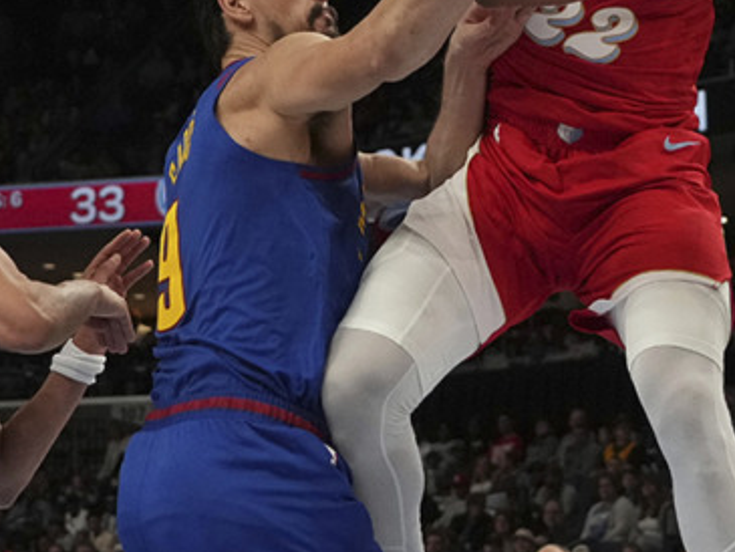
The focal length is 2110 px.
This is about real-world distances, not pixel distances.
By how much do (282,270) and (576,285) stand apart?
2.65 feet

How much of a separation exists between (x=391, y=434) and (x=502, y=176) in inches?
28.6

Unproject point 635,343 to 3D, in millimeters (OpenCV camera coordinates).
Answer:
(599, 151, 4697)

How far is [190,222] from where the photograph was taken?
462 cm

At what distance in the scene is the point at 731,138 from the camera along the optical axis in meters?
26.1

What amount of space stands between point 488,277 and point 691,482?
2.15 feet

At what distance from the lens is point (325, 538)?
14.2ft

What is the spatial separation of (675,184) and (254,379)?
3.77ft

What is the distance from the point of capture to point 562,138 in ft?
16.2

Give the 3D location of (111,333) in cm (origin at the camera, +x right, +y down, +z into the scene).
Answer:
(-62, 14, 520)

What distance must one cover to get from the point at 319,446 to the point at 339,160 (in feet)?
2.15

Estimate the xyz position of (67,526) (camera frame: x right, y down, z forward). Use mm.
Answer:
(-3460, 2896, 24574)

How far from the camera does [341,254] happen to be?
185 inches

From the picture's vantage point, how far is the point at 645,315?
4695 millimetres

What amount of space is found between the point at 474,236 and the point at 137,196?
24.1m

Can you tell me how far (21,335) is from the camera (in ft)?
15.3

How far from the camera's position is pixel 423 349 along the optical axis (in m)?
4.59

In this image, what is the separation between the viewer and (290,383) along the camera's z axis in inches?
175
